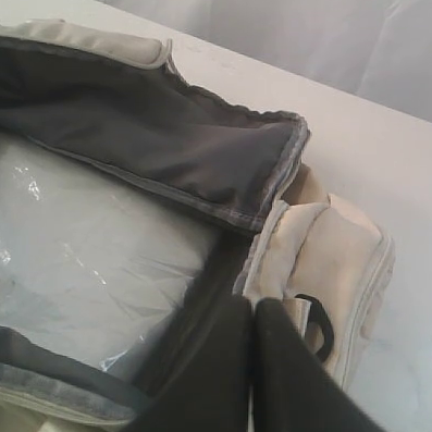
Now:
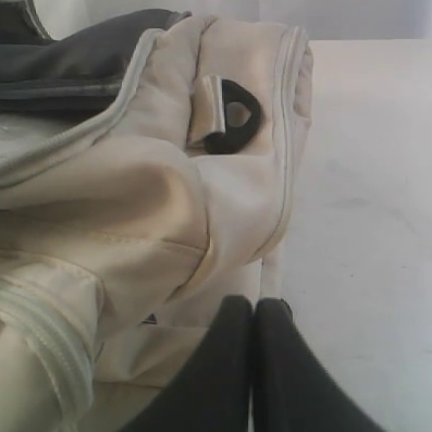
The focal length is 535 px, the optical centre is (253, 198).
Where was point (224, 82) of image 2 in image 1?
[312, 305]
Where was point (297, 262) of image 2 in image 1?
hidden
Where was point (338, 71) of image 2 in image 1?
[417, 169]
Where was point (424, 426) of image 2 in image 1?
out of view
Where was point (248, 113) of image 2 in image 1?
[322, 340]
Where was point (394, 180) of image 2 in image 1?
[422, 330]
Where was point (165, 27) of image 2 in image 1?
[280, 164]
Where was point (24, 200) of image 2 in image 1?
out of view
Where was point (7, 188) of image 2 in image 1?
hidden
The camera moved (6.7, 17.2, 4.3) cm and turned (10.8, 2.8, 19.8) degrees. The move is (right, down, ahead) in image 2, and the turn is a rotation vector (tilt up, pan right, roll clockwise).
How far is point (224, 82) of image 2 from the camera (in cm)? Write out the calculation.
Match in image 1: (312, 305)
Lens distortion: small
Corrected for the turn = (312, 305) rotated by (-10.8, -2.8, -19.8) degrees = (341, 388)
Shift in y = 388 - 82 = 306 px
Pixels from centre = 388 - 198 = 190 px
Depth = (focal length × move down - pixels from centre × move ahead) / shift = (535 × 17.2 - 190 × 4.3) / 306 = (9202 - 817) / 306 = 8385 / 306 = 27.4 cm
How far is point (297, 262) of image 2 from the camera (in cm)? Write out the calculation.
Match in image 1: hidden, so can't triangulate
Estimated depth ≈ 36.1 cm
